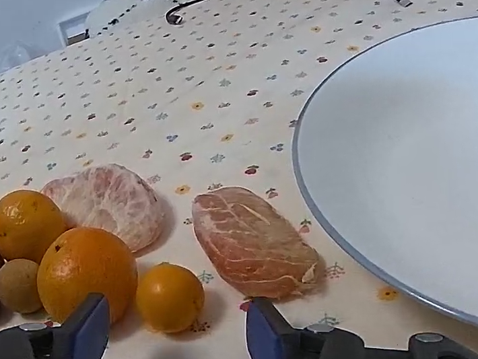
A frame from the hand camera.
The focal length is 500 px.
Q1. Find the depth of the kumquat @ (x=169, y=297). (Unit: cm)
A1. 18.1cm

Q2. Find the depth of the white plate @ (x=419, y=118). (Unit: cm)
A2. 22.4cm

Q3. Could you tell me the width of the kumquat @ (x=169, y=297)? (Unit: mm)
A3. 26mm

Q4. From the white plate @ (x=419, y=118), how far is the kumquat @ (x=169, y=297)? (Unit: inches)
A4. 5.8in

